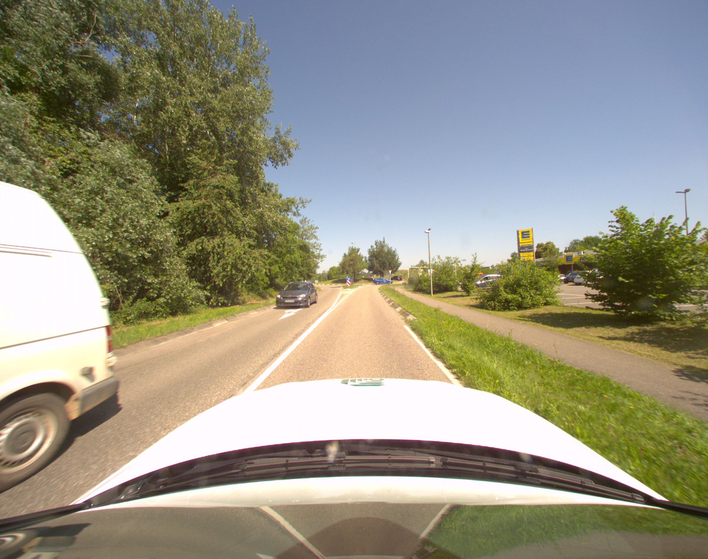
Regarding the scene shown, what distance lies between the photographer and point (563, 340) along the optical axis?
6.63 m

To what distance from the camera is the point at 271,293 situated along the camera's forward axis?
26.1 meters

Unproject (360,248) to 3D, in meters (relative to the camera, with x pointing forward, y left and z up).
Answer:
(69.75, -0.31, 7.67)

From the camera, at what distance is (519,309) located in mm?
13102

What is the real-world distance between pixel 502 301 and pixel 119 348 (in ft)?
48.7

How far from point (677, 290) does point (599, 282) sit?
1709 millimetres

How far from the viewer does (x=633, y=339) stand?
685 cm

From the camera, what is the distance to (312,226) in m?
44.0

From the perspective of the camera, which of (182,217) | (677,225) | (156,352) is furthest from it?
(182,217)

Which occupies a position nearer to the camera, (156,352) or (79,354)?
(79,354)

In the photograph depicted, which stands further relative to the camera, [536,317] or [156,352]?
[536,317]

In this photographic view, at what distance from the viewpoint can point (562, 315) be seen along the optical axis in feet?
34.3

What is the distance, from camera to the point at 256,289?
26149 mm

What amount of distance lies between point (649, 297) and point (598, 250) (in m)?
1.83

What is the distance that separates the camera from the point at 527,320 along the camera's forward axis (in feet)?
32.2

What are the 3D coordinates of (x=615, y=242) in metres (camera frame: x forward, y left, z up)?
(8.71, -8.44, 1.15)

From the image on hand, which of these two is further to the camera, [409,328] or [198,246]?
[198,246]

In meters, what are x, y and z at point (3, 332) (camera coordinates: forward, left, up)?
(1.96, 2.63, -0.40)

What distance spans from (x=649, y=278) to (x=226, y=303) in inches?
789

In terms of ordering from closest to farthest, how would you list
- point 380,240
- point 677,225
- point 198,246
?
point 677,225 < point 198,246 < point 380,240

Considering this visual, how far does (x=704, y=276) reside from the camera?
6.08 m

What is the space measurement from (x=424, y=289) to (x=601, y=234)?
82.6 feet

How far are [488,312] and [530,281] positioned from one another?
329cm
